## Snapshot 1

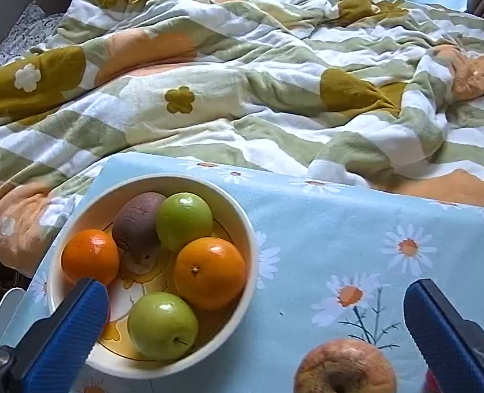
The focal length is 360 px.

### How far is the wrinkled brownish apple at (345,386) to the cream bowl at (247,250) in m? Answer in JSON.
{"answer_m": 0.137}

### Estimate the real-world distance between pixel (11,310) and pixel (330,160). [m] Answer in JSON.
{"answer_m": 0.462}

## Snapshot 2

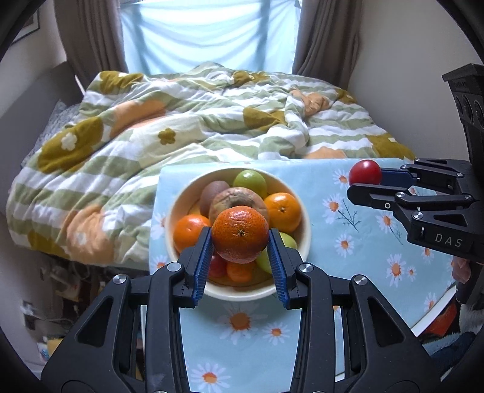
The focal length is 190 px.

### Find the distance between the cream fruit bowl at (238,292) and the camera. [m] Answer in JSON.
{"answer_m": 0.198}

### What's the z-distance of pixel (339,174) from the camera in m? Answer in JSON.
{"answer_m": 0.349}

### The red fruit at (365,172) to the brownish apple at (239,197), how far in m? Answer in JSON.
{"answer_m": 0.132}

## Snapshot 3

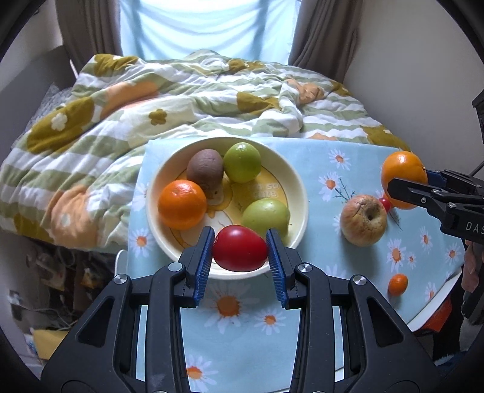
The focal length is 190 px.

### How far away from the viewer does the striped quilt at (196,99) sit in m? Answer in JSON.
{"answer_m": 0.626}

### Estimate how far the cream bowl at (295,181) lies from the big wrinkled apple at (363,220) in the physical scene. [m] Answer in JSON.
{"answer_m": 0.106}

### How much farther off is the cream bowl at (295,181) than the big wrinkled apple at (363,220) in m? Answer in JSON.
{"answer_m": 0.050}

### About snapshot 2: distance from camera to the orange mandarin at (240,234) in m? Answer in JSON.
{"answer_m": 0.101}

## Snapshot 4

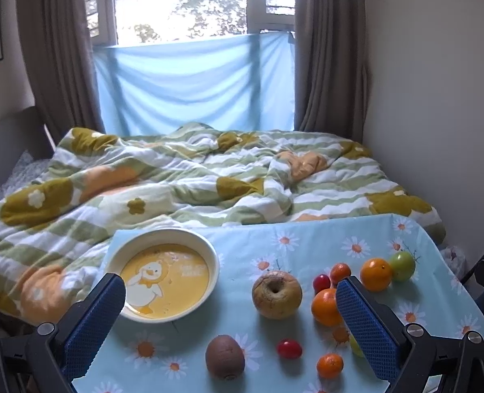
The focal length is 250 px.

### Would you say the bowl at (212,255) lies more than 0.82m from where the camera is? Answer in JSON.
{"answer": false}

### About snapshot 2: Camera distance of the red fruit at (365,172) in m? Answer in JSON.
{"answer_m": 0.130}

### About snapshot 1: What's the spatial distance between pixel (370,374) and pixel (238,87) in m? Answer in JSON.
{"answer_m": 0.632}

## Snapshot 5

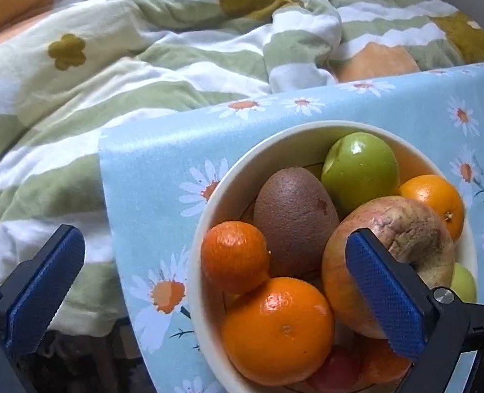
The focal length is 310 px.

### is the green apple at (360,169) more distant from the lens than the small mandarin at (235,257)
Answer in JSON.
{"answer": true}

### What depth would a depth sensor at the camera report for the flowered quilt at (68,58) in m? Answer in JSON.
{"answer_m": 0.408}

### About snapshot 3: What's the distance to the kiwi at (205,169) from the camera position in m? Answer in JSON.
{"answer_m": 0.227}

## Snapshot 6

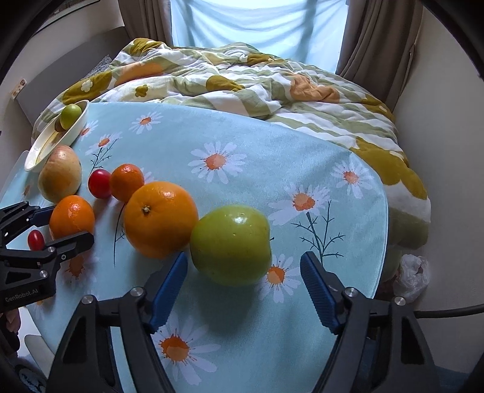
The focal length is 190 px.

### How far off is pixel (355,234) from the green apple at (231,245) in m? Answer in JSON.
{"answer_m": 0.121}

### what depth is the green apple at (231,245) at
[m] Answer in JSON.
{"answer_m": 0.100}

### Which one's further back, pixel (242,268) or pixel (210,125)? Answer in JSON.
{"answer": "pixel (210,125)"}

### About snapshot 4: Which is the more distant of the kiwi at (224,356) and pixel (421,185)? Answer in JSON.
{"answer": "pixel (421,185)"}

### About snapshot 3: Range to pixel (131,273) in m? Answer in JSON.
{"answer_m": 0.176}

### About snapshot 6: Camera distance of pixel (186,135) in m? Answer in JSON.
{"answer_m": 0.211}

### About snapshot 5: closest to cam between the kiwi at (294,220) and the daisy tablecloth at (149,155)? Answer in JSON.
{"answer": "kiwi"}

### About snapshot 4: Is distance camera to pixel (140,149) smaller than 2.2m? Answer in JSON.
{"answer": true}

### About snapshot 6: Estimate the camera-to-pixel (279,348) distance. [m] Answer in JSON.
{"answer_m": 0.108}

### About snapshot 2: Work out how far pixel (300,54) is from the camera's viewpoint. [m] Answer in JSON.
{"answer_m": 1.082}

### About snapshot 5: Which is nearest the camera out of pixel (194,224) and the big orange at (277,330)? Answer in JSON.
{"answer": "big orange at (277,330)"}

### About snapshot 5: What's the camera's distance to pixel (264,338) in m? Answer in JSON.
{"answer_m": 0.131}

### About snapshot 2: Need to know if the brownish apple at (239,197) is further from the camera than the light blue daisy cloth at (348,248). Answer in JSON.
{"answer": false}

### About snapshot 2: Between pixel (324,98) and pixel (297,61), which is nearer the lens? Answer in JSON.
{"answer": "pixel (324,98)"}

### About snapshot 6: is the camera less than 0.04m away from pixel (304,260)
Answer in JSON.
{"answer": false}

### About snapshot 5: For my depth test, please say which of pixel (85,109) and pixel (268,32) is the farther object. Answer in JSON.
{"answer": "pixel (268,32)"}

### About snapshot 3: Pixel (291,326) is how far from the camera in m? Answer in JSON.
{"answer_m": 0.165}

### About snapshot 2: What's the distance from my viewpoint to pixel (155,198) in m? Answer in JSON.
{"answer_m": 0.296}

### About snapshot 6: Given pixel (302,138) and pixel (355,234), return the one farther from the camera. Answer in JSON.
{"answer": "pixel (302,138)"}

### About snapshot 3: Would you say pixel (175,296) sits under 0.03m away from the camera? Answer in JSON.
{"answer": false}

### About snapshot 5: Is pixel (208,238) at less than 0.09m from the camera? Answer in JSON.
{"answer": false}

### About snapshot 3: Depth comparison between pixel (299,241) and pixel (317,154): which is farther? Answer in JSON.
{"answer": "pixel (317,154)"}

